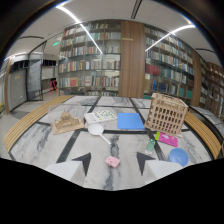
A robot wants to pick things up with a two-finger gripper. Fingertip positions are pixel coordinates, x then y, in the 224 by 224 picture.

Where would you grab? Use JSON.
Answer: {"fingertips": [[104, 162], [119, 166]]}

